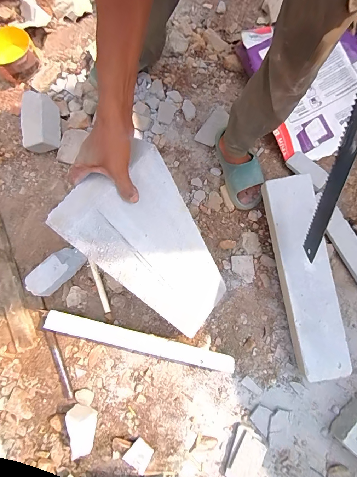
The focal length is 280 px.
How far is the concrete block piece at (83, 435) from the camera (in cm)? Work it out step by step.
Edge pixels: (78, 403), (78, 458)
True size ≈ 17.2 cm
Apparent size = 458 - 403 = 55 px
Depth = focal length * true size / apparent size = 280 * 17.2 / 55 = 87.6 cm
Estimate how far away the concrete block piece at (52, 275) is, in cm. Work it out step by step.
Edge pixels: (29, 292), (78, 250)
True size ≈ 21.3 cm
Apparent size = sqrt((78 - 29)^2 + (292 - 250)^2) = 65 px
Depth = focal length * true size / apparent size = 280 * 21.3 / 65 = 91.8 cm
